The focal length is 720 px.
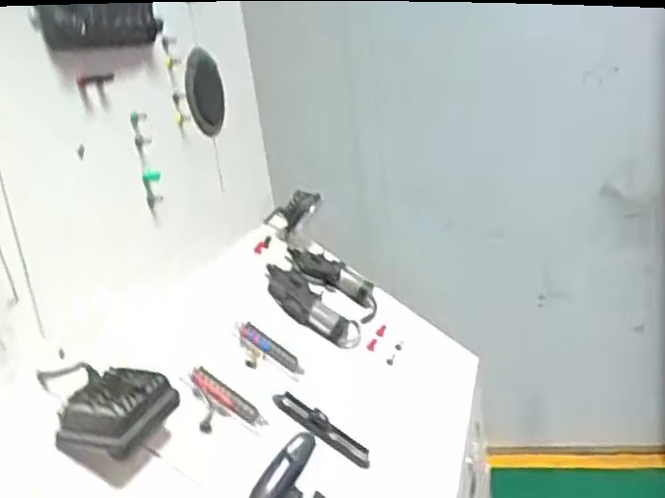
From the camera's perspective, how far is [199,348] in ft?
3.10

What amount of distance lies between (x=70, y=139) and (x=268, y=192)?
55.8 centimetres

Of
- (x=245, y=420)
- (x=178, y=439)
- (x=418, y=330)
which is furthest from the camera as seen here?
(x=418, y=330)

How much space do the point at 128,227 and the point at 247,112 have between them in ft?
1.36

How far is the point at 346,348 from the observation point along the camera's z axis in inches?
44.98

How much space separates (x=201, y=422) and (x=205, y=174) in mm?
431

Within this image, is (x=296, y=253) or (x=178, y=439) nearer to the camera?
(x=178, y=439)

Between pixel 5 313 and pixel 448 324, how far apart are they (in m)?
1.34

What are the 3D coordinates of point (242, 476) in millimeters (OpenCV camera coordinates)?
(-99, 252, 800)

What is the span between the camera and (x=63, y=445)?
0.68 meters

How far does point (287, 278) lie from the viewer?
3.784 feet

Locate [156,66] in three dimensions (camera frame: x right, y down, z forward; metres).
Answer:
(-0.233, -0.242, 0.963)

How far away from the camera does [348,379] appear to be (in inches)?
45.40

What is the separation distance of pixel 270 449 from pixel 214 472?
3.76 inches

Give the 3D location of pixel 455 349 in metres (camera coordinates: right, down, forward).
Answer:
(0.231, 0.188, 1.339)

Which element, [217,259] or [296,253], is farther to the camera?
[296,253]

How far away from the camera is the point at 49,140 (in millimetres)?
826

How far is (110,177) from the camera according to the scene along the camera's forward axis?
0.88m

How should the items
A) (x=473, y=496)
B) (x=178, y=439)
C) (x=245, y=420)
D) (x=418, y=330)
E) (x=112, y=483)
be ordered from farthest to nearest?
(x=418, y=330) → (x=473, y=496) → (x=245, y=420) → (x=178, y=439) → (x=112, y=483)

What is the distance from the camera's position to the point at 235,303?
1.05m

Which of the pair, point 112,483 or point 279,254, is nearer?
point 112,483

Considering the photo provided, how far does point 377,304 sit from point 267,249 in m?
0.22

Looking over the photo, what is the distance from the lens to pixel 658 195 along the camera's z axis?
2.01m
